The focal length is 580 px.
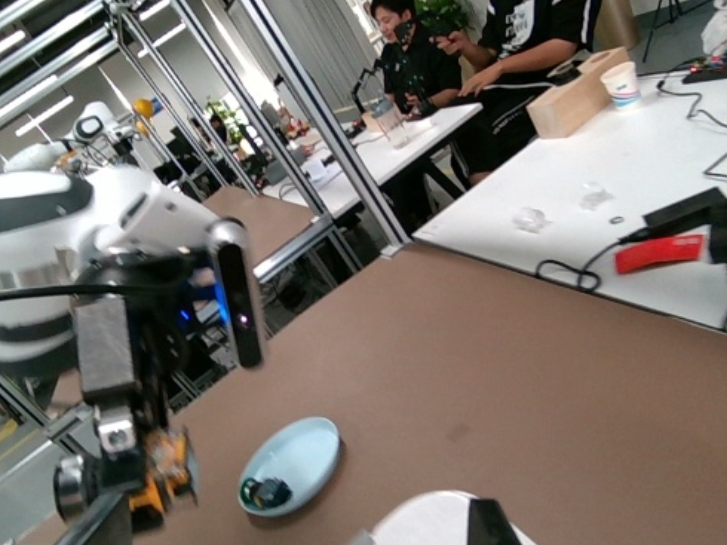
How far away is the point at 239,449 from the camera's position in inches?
40.18

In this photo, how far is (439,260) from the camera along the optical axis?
3.989 feet

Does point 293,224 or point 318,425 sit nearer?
point 318,425

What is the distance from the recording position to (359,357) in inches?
41.74

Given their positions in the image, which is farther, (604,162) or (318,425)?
(604,162)

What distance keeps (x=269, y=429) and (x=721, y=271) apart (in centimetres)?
74.4

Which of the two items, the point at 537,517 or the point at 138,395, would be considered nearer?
the point at 138,395

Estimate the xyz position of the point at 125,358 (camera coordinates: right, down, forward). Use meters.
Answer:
(-0.143, 0.052, 0.336)

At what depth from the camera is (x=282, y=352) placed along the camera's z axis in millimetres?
1266

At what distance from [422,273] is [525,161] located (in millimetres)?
428

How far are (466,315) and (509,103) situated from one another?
1.581 m

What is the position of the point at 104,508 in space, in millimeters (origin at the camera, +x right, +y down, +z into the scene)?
(-62, 57, 133)

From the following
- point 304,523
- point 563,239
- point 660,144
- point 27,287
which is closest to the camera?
point 27,287

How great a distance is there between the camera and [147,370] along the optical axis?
1.156 feet

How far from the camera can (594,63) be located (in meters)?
1.408

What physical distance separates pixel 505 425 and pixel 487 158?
1.735 m

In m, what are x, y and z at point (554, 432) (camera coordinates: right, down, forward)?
(0.221, 0.186, 0.663)

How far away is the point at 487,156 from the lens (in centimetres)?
229.8

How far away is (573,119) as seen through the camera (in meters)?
1.377

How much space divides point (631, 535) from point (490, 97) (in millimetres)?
2050

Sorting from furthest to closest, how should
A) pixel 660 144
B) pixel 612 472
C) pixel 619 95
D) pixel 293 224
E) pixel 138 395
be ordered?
pixel 293 224, pixel 619 95, pixel 660 144, pixel 612 472, pixel 138 395

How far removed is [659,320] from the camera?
0.722m

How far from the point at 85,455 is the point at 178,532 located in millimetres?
628
